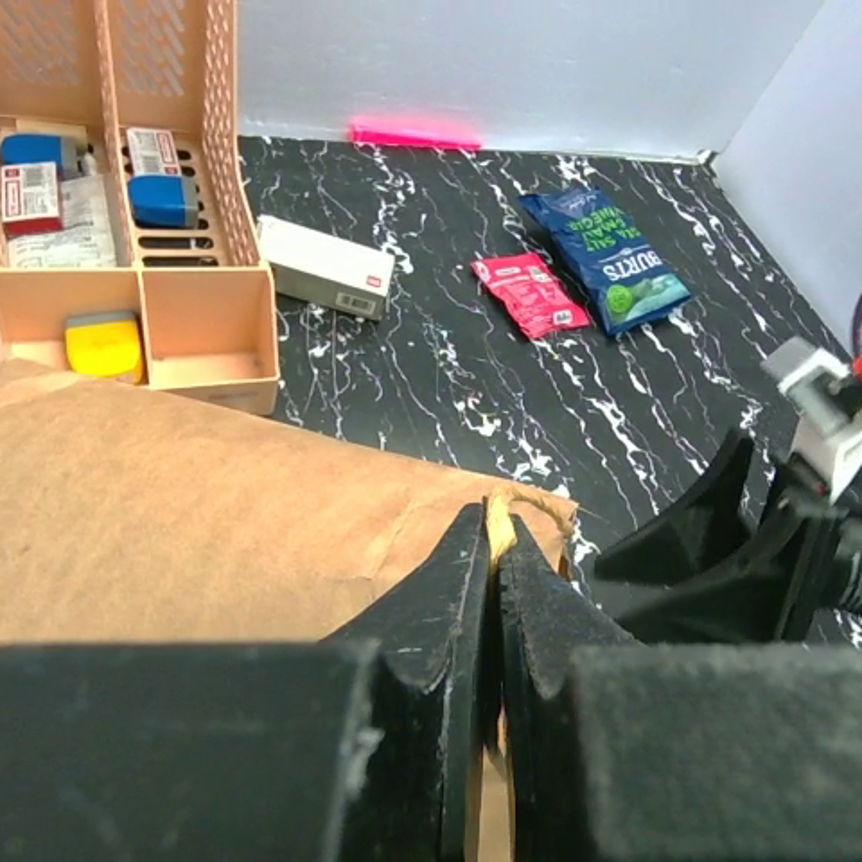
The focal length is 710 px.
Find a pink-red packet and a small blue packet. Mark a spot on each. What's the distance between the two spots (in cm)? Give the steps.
Pink-red packet: pixel (521, 279), depth ~ 70.9 cm
Small blue packet: pixel (633, 288), depth ~ 73.3 cm
Difference across the image ~ 11.7 cm
Depth difference = 73.3 - 70.9 = 2.4 cm
Straight-line distance = sqrt(difference across the image**2 + depth difference**2) = sqrt(11.7**2 + 2.4**2) = 11.9 cm
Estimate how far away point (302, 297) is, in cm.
59.6
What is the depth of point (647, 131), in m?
0.958
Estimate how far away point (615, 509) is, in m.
0.586
